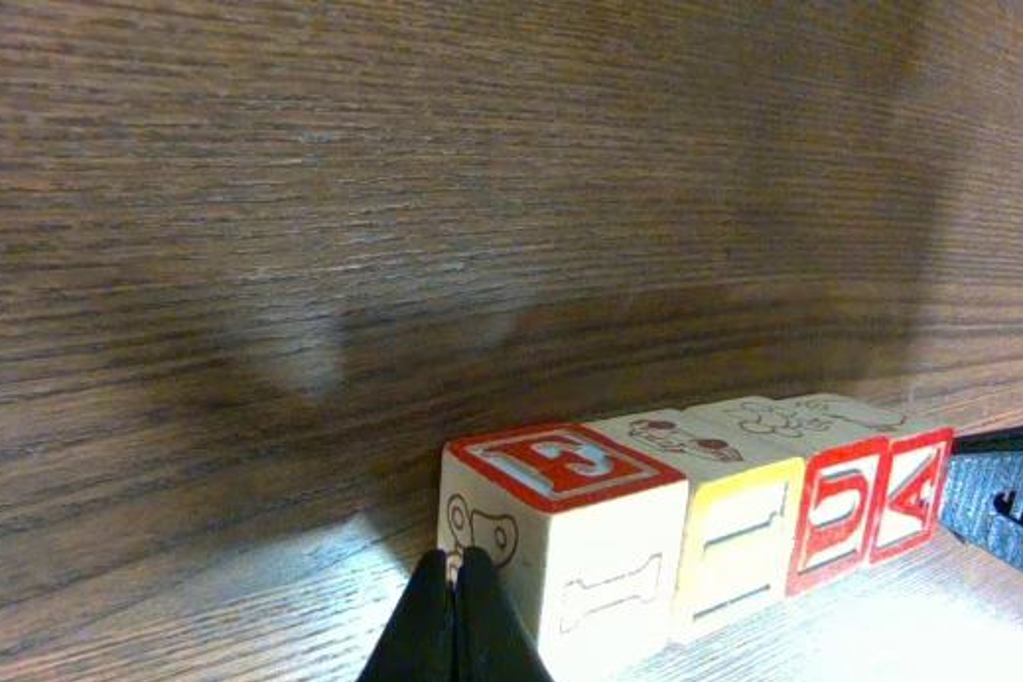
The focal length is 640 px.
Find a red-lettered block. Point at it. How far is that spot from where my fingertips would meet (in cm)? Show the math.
Where the fingertips would meet: at (454, 583), depth ≈ 9.5 cm
Red-lettered block: at (842, 450), depth ≈ 12.1 cm
Forward = object depth - fingertip depth = 12.1 - 9.5 = 2.6 cm
Right of the fingertips ≈ 7.4 cm
Down from the fingertips ≈ -1.6 cm
Straight-line distance = √(forward² + right² + down²) = √(2.6² + 7.4² + (-1.6)²) = 8.0 cm
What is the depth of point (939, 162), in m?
0.180
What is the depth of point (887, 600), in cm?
22.6
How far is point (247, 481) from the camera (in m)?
0.094
